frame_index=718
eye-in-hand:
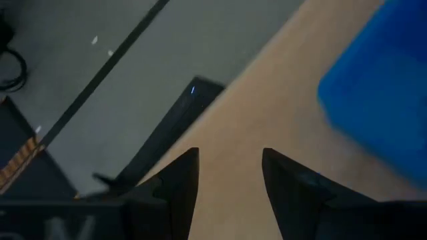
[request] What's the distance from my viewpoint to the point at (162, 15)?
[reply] 112.7 cm
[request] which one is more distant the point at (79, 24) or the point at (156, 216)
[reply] the point at (79, 24)
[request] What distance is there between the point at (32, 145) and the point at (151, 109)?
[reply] 72.2 cm
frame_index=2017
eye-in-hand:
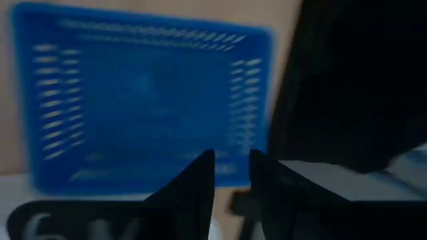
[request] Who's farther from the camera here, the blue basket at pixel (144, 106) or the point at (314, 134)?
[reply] the point at (314, 134)
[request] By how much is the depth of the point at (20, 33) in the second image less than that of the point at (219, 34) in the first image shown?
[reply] 92.2 cm
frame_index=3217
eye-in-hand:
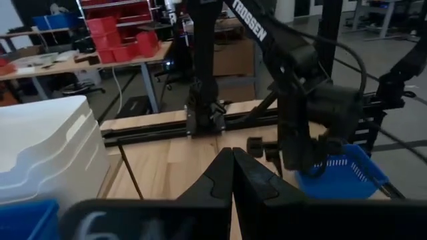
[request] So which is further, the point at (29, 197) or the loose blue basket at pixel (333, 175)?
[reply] the loose blue basket at pixel (333, 175)
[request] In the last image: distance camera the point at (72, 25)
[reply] 348.9 cm
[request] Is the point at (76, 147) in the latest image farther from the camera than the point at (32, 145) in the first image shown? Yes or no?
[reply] no
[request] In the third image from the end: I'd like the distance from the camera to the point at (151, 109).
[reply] 105.9 cm
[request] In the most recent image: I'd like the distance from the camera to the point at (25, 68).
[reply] 217.0 cm
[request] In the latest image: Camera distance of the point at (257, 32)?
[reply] 38.0 cm
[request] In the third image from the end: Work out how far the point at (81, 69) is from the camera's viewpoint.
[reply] 117.0 cm
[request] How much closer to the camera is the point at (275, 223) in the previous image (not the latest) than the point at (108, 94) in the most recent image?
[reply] 331.4 cm
